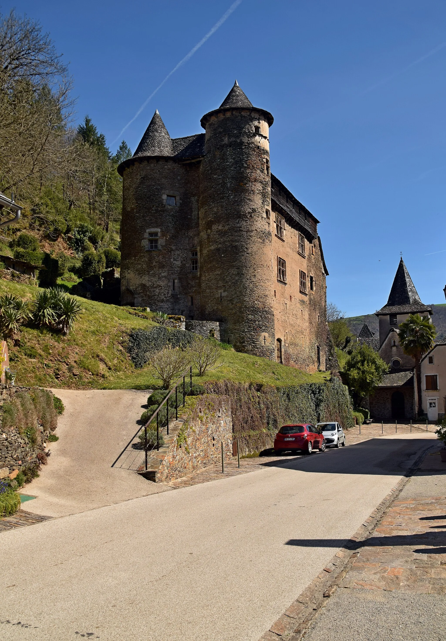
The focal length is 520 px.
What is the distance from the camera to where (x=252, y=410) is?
22516mm

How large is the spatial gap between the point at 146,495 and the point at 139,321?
16.4m

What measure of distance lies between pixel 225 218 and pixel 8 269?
13803 mm

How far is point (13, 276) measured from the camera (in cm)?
2722

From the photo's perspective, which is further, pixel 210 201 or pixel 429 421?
pixel 429 421

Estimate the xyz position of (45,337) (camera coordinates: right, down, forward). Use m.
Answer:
(-6.78, 0.65, 19.84)

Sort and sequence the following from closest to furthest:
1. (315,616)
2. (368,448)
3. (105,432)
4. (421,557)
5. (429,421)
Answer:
(315,616)
(421,557)
(105,432)
(368,448)
(429,421)

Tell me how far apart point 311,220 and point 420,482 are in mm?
39463

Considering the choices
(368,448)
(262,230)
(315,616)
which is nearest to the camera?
(315,616)

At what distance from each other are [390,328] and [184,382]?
49.6 metres

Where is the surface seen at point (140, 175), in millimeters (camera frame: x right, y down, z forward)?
(-5843, -10266, 36906)

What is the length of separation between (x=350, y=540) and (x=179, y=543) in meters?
2.45

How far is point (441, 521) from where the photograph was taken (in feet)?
28.1

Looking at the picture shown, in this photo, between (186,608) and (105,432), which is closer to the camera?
(186,608)

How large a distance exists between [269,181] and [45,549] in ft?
103

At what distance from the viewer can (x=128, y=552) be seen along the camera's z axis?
698 cm

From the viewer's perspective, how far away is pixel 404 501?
34.4ft

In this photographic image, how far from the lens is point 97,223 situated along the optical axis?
5472cm

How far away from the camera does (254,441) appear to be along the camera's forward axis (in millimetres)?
22031

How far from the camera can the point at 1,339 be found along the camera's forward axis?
17.2 metres

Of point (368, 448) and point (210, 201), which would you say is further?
point (210, 201)

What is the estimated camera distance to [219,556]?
6730 millimetres

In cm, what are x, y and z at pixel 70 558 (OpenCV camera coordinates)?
(-198, 309, 675)
